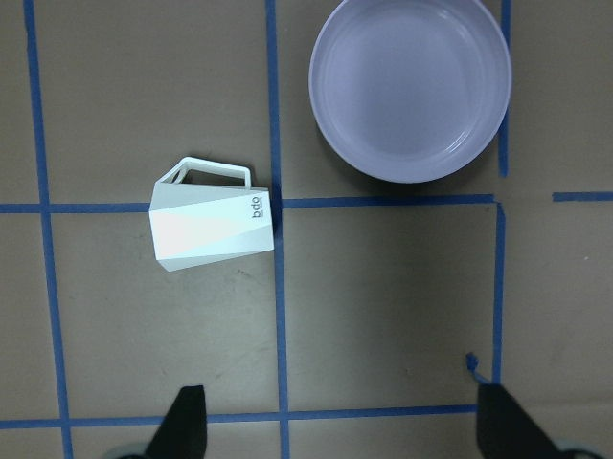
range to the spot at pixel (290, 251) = 47 centimeters
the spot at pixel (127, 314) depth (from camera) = 47 centimeters
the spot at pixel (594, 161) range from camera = 47 centimeters
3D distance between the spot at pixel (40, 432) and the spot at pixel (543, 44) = 68 centimeters
